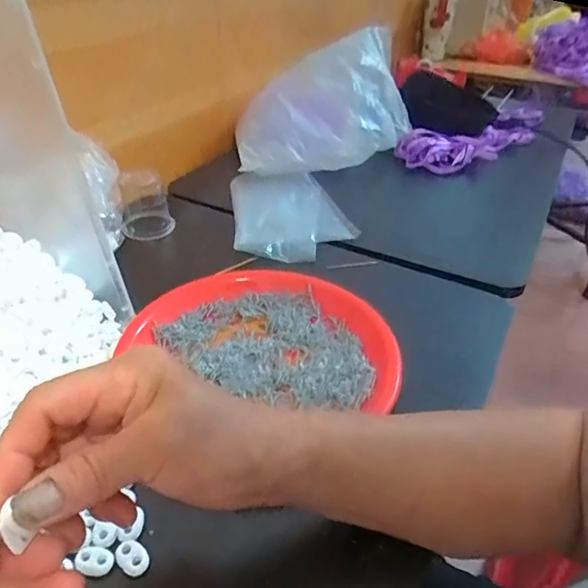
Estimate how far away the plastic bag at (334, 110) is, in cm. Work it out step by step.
Opposite edges: (235, 139), (404, 103)
Physical span ≈ 25.2 cm
Apparent span = √((404 − 235)² + (139 − 103)²) = 173 px
Focal length ≈ 510 px
Depth = focal length × physical span / apparent span = 510 × 25.2 / 173 = 74.3 cm
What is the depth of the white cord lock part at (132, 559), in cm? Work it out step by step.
Opposite edges: (132, 540), (132, 577)
Physical span ≈ 2.3 cm
Apparent span = 577 − 540 = 37 px
Depth = focal length × physical span / apparent span = 510 × 2.3 / 37 = 31.7 cm
